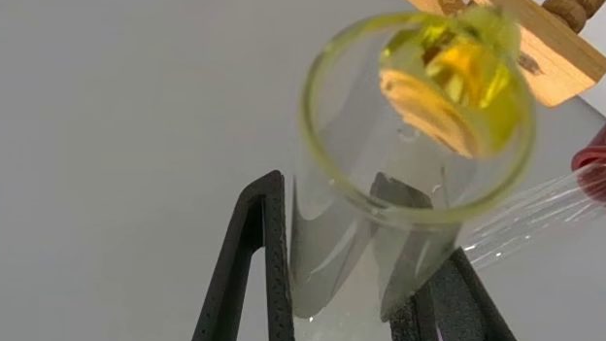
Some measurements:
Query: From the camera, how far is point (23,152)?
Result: Around 40.8 centimeters.
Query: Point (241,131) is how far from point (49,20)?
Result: approx 14.6 centimeters
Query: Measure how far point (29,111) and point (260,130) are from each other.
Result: 15.3 centimeters or so.
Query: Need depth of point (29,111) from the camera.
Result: Maybe 40.9 centimeters.
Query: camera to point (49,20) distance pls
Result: Its depth is about 41.2 centimeters.
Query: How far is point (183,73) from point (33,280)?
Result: Approximately 16.8 centimeters.
